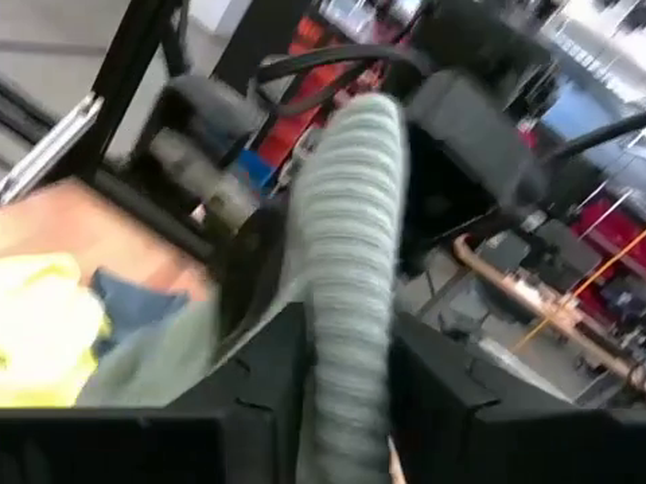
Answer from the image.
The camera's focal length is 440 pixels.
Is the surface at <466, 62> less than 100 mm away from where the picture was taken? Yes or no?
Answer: no
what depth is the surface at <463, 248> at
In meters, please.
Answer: 2.136 m
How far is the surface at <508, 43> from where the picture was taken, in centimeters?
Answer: 18.7 cm
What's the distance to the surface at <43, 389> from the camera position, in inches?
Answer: 9.7 in
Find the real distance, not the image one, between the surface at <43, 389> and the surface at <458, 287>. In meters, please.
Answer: 2.323 m
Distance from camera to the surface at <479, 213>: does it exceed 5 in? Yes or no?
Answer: yes
